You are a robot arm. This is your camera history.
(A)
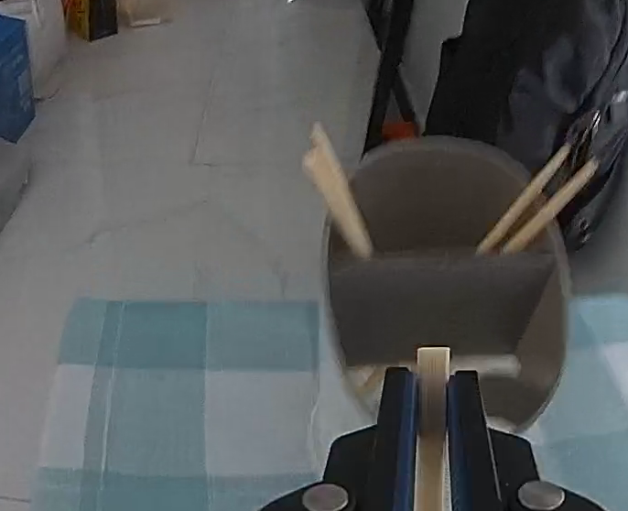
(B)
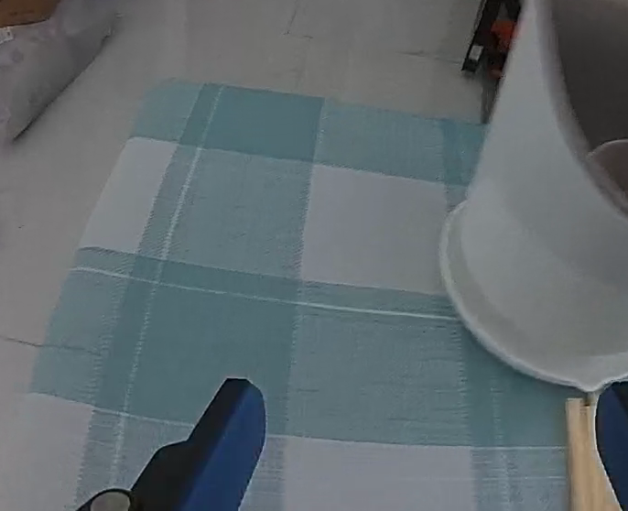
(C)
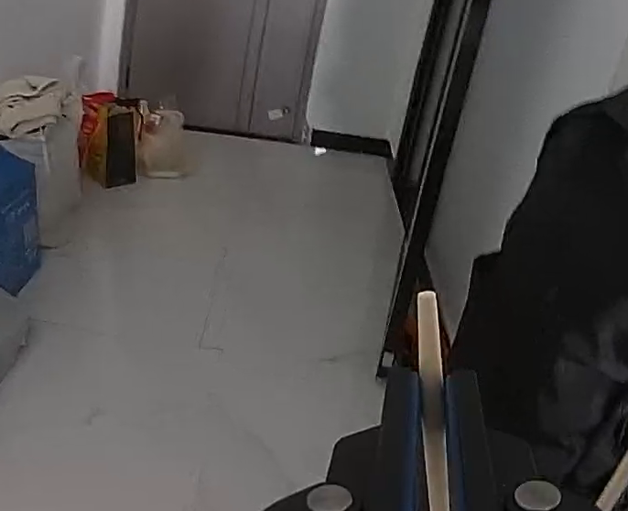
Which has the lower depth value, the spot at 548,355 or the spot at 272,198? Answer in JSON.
{"estimate": "spot at 548,355"}
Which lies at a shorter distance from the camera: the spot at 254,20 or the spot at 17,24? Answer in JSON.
{"estimate": "spot at 17,24"}
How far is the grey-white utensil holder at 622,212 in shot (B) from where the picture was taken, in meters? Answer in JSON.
{"estimate_m": 0.143}
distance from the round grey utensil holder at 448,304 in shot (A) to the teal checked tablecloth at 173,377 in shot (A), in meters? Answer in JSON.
{"estimate_m": 0.190}
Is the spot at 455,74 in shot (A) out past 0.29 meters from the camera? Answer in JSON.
{"estimate": true}
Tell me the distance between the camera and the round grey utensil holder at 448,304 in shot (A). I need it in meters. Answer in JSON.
{"estimate_m": 0.252}
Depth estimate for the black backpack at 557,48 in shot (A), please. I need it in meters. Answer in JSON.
{"estimate_m": 0.440}
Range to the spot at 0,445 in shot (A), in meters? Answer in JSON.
{"estimate_m": 0.710}
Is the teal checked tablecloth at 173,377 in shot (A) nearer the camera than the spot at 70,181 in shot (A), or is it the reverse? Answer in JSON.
{"estimate": "teal checked tablecloth at 173,377 in shot (A)"}
